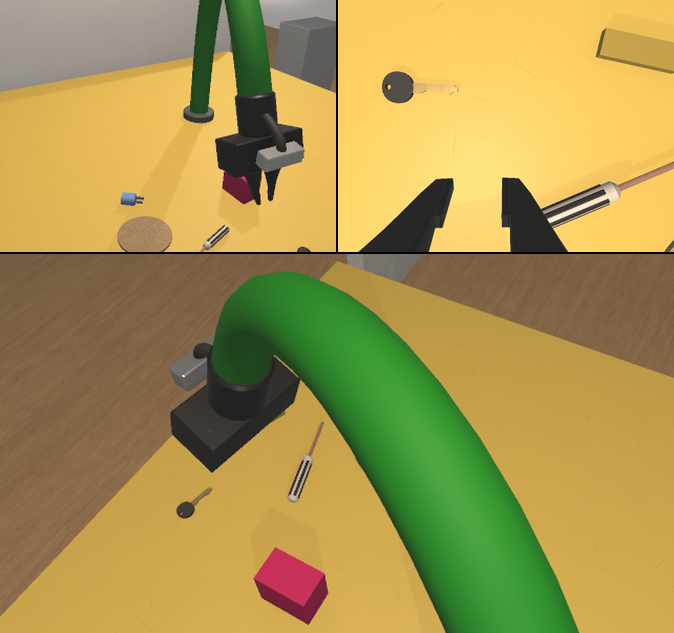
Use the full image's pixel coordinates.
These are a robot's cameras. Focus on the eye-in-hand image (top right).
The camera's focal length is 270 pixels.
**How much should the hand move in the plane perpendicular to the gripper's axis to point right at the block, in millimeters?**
Go 98 mm to the right and 33 mm up.

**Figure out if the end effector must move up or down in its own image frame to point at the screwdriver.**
Go down.

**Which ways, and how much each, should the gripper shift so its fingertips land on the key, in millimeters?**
I'd say 59 mm to the left, 7 mm up and 108 mm forward.

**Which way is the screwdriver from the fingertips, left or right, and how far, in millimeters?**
71 mm to the right or so.

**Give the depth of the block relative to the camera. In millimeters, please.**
It's about 179 mm away.

